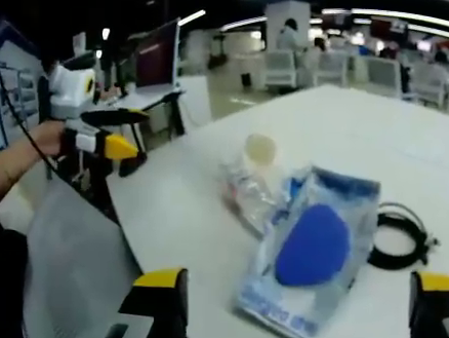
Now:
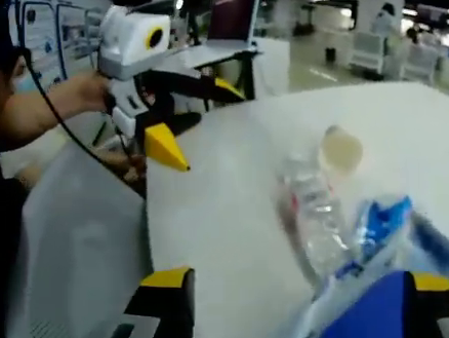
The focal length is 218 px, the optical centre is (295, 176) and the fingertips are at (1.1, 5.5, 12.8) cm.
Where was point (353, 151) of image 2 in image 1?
[269, 147]
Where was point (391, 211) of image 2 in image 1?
[305, 179]
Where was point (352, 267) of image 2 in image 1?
[281, 214]
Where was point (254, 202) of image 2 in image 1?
[203, 200]
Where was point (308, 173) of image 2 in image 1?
[237, 168]
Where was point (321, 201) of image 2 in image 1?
[250, 180]
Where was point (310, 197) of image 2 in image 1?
[241, 180]
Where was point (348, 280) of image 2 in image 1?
[281, 223]
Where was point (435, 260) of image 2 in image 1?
[339, 193]
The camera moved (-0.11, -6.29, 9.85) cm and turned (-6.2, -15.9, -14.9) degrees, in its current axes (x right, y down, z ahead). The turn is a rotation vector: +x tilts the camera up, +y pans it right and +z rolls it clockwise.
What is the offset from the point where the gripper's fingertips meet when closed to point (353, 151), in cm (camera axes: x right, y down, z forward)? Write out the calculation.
In image 1: (269, 147)
Lens distortion: small
Without the rotation = (269, 147) rotated by (6.2, 15.9, 14.9) degrees = (341, 124)
Disparity in y = 124 − 151 = -27 px
Pixels from centre = 124 − 176 = -52 px
Depth = (focal length × move down − pixels from centre × move ahead) / disparity = (218 × (-6.29) − (-52) × 9.85) / (-27) = (-1371.22 − (-512.2)) / (-27) = -859.02 / (-27) = 31.8 cm
Right of the camera ≈ 8.7 cm
Down from the camera ≈ -3.7 cm
From the fingertips = (right, down, depth) − fingertips = (8.7, -3.7, 31.8) − (1.1, 5.5, 12.8) = (7.6, -9.2, 19.0) cm
Between the fingers? no
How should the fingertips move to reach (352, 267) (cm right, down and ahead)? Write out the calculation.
In image 1: (281, 214)
Lens distortion: too large to triangulate
Estimated depth ≈ 18.7 cm
Right of the camera ≈ 5.3 cm
Down from the camera ≈ 8.5 cm
From the fingertips = (right, down, depth) − fingertips = (5.3, 8.5, 18.7) − (1.1, 5.5, 12.8) = (4.2, 3.0, 5.9) cm
Between the fingers? no
